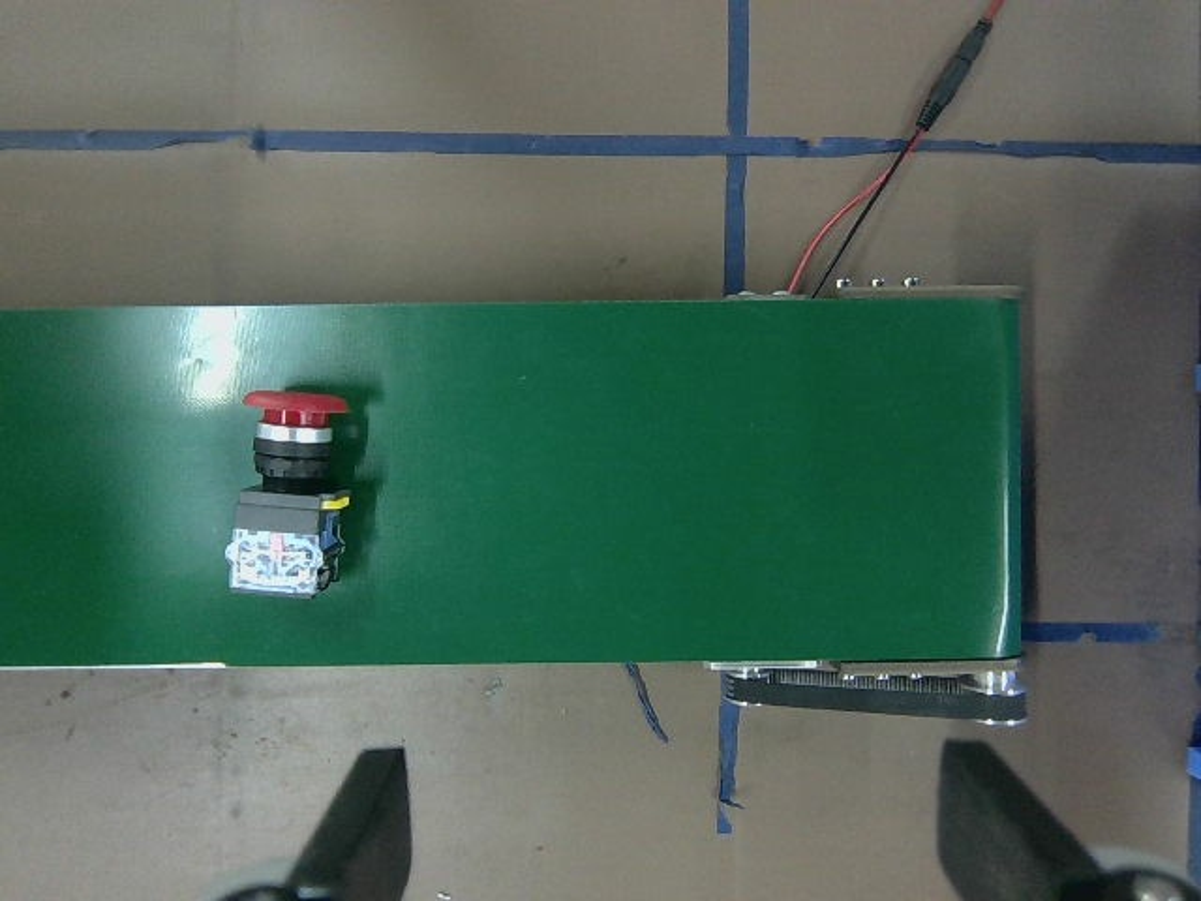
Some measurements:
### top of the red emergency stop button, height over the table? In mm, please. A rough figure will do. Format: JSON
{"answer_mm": 86}

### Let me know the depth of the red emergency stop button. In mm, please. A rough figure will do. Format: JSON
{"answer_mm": 348}

